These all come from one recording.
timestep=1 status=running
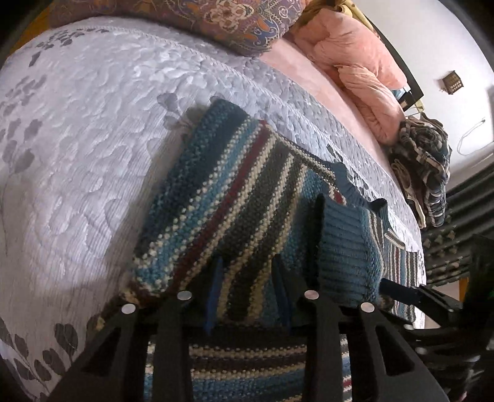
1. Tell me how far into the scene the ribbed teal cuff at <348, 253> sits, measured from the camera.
The ribbed teal cuff at <348, 253> sits about 14.9 centimetres away.
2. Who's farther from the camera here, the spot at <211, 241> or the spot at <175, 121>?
That's the spot at <175, 121>.
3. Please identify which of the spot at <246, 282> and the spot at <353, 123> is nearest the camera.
The spot at <246, 282>, by the look of it.
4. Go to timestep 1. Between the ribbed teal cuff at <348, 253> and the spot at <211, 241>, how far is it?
~12.0 centimetres
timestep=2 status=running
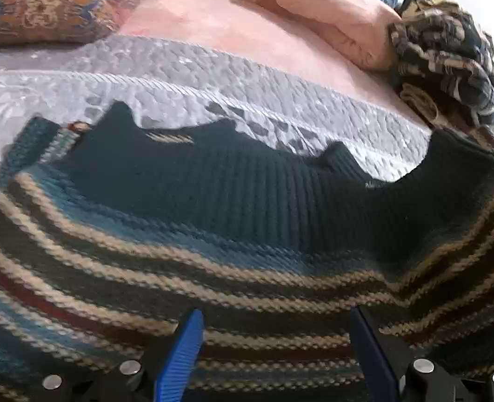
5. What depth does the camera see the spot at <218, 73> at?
About 36.4 centimetres.
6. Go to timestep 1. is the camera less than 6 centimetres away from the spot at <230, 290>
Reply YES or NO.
NO
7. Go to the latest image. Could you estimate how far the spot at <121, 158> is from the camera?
Roughly 18.8 centimetres from the viewpoint.
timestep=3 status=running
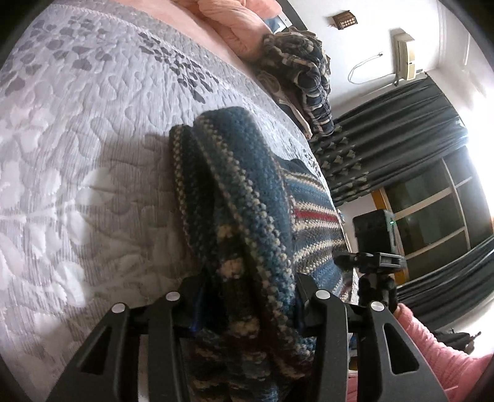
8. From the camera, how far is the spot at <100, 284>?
7.5 centimetres or so.
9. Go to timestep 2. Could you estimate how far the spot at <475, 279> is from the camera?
The spot at <475, 279> sits about 13.9 centimetres away.
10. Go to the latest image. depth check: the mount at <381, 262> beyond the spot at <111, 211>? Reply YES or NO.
YES
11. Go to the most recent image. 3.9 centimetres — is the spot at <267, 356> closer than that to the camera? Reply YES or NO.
NO
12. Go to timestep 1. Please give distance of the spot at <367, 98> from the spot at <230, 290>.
80.5 centimetres or so.
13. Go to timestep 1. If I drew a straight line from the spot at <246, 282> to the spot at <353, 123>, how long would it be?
Estimated: 58.7 centimetres.
